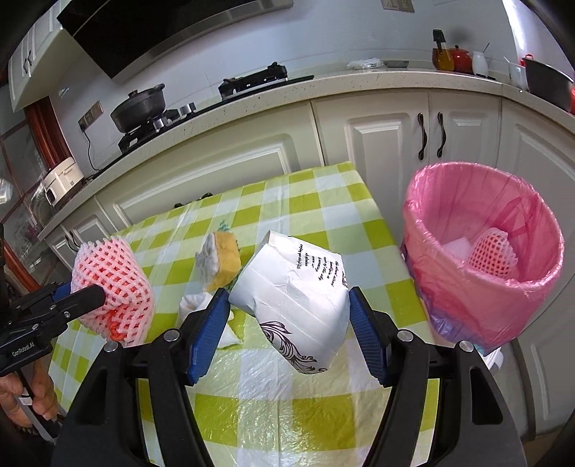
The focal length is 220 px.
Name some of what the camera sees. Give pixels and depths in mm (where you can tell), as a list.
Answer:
- table (288, 402): 171 mm
- crushed paper cup (295, 302): 106 mm
- bin (482, 252)

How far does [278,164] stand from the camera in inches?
20.43

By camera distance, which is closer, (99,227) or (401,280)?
(401,280)

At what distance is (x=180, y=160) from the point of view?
1.623ft

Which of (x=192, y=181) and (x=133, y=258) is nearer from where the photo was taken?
(x=133, y=258)

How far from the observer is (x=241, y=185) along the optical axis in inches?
21.79

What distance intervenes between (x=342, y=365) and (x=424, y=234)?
15.0 cm

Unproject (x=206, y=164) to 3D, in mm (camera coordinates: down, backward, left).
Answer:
(-186, -513, 210)

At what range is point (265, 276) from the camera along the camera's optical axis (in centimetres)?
10.9

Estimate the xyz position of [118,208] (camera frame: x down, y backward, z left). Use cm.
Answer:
(-9.9, -58.7, 58.3)

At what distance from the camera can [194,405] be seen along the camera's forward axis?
0.589 feet

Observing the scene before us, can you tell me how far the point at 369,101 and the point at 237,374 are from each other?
1.812 ft

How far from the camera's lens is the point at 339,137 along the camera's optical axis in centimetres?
47.2

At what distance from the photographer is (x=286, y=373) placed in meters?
0.195

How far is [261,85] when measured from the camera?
54.1cm

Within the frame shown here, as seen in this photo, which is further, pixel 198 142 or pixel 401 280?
pixel 198 142

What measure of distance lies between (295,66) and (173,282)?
973mm

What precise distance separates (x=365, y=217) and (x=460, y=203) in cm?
18.1
